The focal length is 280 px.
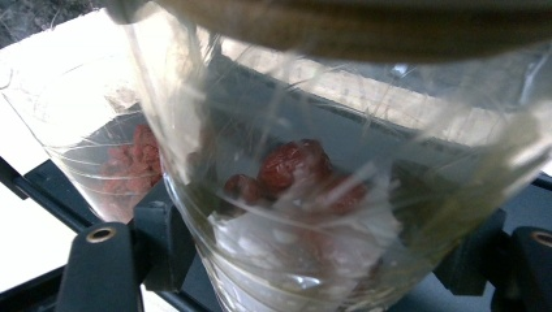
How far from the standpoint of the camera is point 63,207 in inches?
6.96

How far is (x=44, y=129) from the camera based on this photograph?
0.101 m

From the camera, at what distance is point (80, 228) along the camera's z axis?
167 millimetres

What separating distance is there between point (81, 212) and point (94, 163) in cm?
8.2

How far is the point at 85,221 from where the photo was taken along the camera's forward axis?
6.71 inches

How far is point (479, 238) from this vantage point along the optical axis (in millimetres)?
66

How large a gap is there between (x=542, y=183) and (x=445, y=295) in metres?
0.130

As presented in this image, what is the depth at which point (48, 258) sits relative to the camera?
6.58 inches

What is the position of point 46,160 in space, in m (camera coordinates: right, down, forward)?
(-0.165, 0.004, 0.202)

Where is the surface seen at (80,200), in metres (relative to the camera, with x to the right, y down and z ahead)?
(-0.126, 0.029, 0.181)

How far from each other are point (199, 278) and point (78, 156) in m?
0.084

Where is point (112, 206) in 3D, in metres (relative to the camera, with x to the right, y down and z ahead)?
(-0.077, 0.024, 0.132)

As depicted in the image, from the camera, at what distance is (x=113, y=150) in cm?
11.5

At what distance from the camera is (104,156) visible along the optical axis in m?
0.115

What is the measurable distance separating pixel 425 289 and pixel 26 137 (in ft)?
1.014

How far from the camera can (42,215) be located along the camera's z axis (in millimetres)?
186

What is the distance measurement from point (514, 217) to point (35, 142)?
0.359 metres
